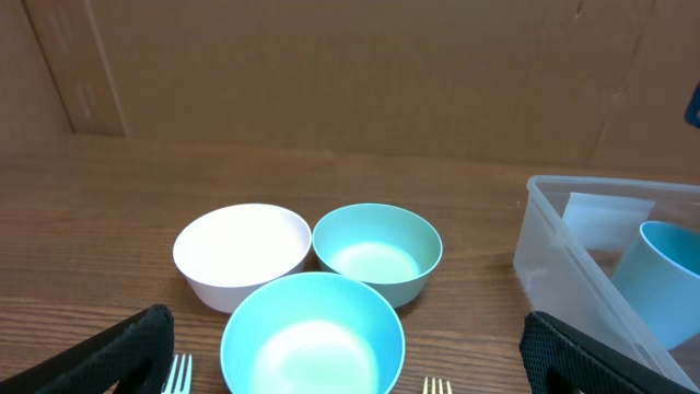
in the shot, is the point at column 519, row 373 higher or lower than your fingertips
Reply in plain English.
The point at column 519, row 373 is lower in the shot.
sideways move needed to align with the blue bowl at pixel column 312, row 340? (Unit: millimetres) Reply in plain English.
The lateral move that lines the hand up with the blue bowl at pixel column 312, row 340 is 30 mm left.
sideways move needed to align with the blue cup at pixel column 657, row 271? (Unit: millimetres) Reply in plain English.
The lateral move that lines the hand up with the blue cup at pixel column 657, row 271 is 226 mm right.
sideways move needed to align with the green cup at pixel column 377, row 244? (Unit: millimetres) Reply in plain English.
The lateral move that lines the hand up with the green cup at pixel column 377, row 244 is 29 mm right.
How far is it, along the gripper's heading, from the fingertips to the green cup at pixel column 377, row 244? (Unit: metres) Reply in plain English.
Depth-wise, along the approach, the green cup at pixel column 377, row 244 lies in front of the fingers by 0.254 m.
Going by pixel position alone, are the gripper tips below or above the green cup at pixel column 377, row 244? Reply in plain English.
The gripper tips appear below the green cup at pixel column 377, row 244 in the photo.
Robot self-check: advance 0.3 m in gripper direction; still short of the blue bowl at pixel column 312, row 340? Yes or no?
no
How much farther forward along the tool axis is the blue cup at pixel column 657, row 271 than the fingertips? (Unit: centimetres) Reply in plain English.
The along-axis distance from the fingertips to the blue cup at pixel column 657, row 271 works out to 13.9 cm.
